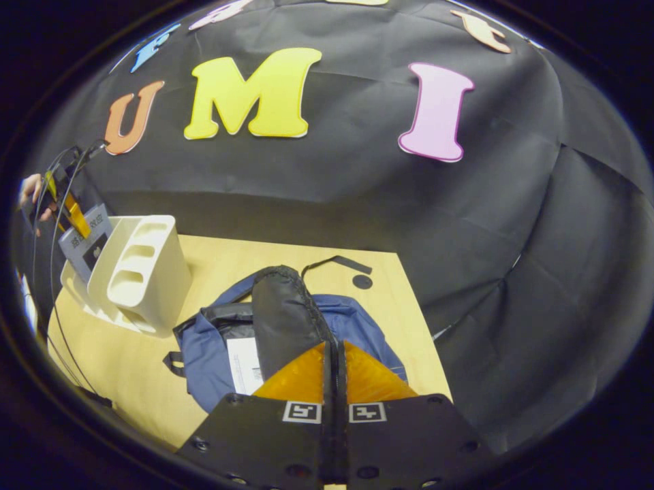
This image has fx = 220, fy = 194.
Query: Work out how far pixel (x=213, y=210) is from the camera's viewpoint.
Result: 24.3 in.
Query: Give the depth of the small dark disc near (x=363, y=281) relative to the camera.
Result: 23.3 in.
Query: Depth-wise, pixel (x=362, y=145) or the blue schoolbag near (x=363, y=327): which comes first?
Result: The blue schoolbag near (x=363, y=327).
Query: Which is farther out, pixel (x=300, y=105) or pixel (x=204, y=192)?
Result: Pixel (x=204, y=192).
Query: The blue schoolbag near (x=363, y=327) is how far from pixel (x=213, y=210)?
Result: 21.9 in.
Query: Which is the more distant of pixel (x=340, y=414) and pixel (x=179, y=198)?
Result: Pixel (x=179, y=198).
Query: Pixel (x=298, y=393) is how far from the camera?
Result: 3.0 in.
